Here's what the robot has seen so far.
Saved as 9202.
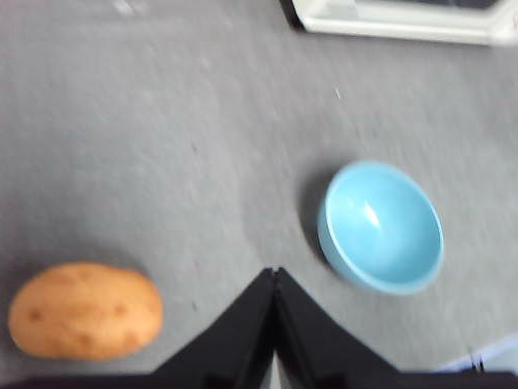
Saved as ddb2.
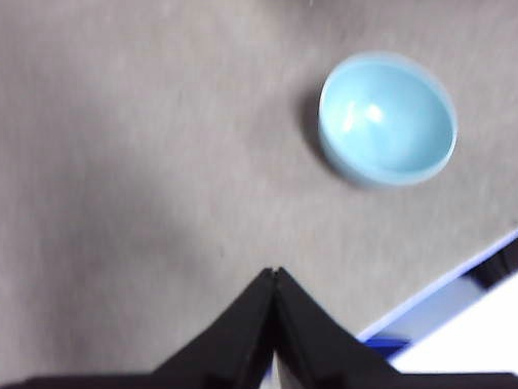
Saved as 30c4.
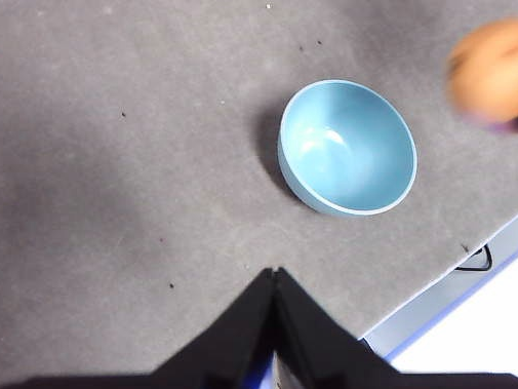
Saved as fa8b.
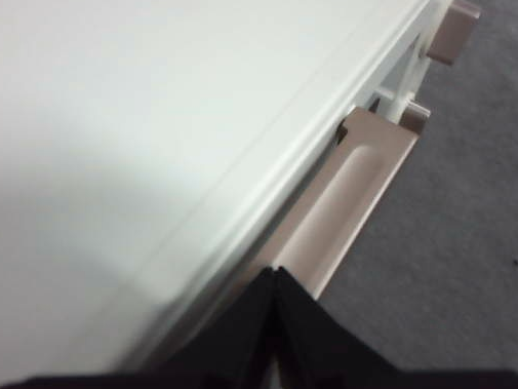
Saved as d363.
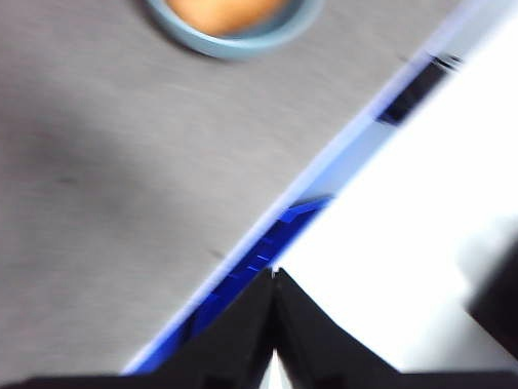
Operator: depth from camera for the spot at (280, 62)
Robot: ~35.4 cm.
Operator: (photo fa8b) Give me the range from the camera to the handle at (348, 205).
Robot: ~15.1 cm.
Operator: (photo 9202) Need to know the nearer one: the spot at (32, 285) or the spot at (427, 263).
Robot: The spot at (32, 285).
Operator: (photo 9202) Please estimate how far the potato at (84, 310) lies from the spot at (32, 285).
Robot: ~3.8 cm.
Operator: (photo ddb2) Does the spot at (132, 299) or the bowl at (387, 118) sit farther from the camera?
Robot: The bowl at (387, 118).
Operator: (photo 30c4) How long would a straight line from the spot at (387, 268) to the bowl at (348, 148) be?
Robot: ~11.3 cm.
